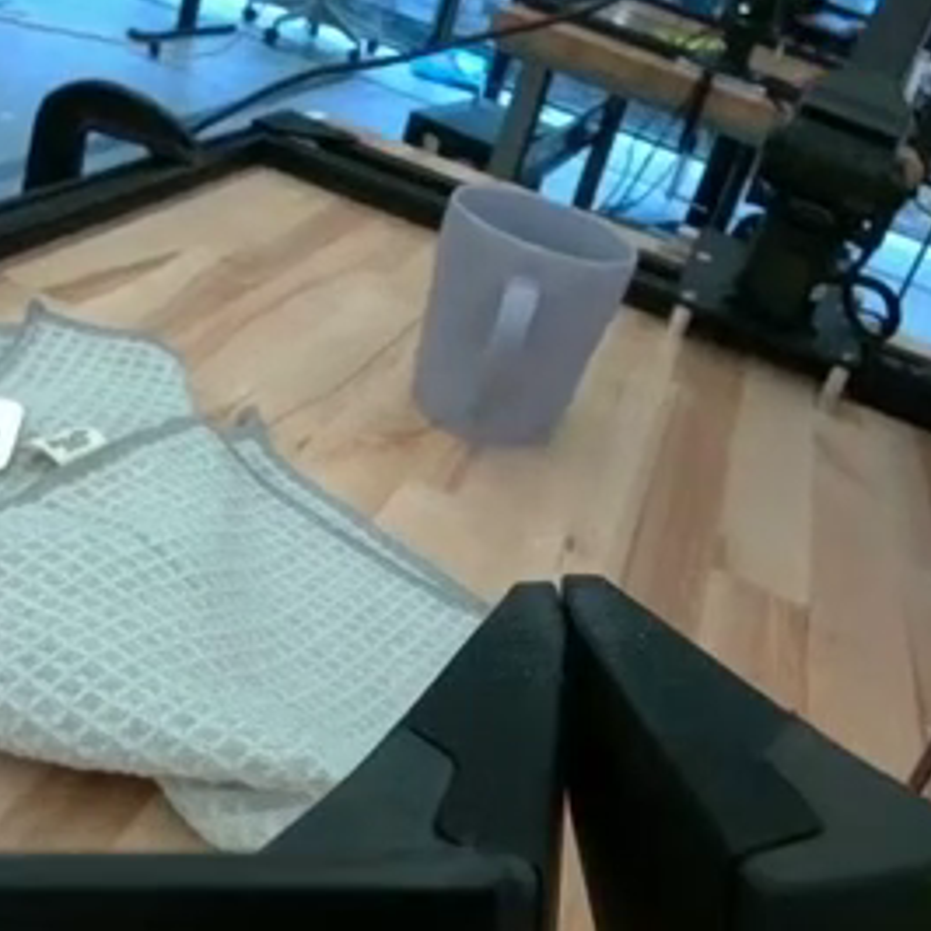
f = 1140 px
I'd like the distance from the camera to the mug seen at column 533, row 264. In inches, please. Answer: 19 in.
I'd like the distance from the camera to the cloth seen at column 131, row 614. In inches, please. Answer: 12 in.
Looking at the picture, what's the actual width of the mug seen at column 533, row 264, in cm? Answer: 8 cm.
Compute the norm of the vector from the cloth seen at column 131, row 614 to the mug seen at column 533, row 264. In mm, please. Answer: 236 mm.
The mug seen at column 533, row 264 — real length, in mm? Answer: 119 mm.
